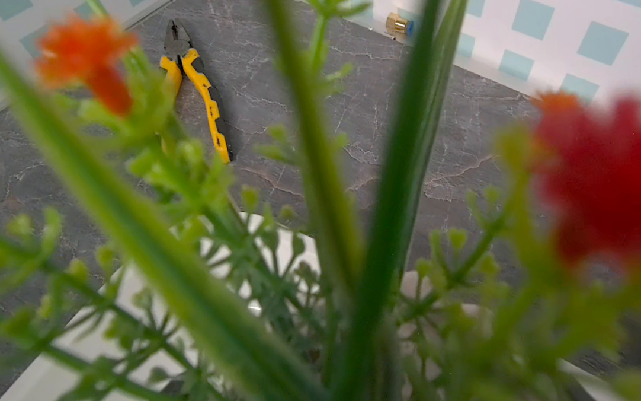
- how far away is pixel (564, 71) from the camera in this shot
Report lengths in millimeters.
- 338 mm
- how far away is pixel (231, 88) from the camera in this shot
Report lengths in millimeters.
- 372 mm
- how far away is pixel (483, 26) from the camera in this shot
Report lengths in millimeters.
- 364 mm
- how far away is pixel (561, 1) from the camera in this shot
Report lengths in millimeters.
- 303 mm
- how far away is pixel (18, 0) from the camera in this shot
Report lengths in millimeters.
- 426 mm
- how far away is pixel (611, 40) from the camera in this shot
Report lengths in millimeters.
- 296 mm
